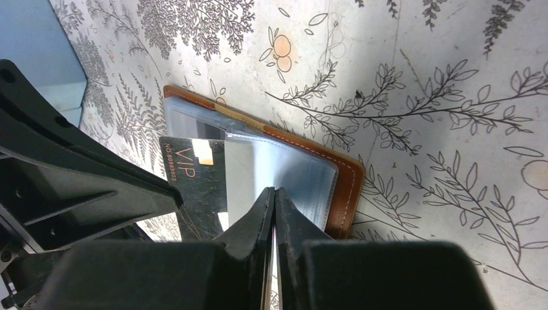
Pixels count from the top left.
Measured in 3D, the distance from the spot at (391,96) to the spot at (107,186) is 154 mm.
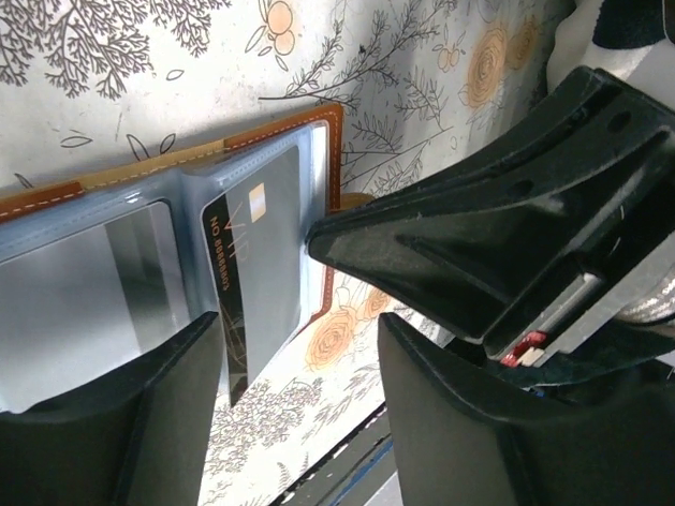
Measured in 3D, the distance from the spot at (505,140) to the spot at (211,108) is 109 mm.
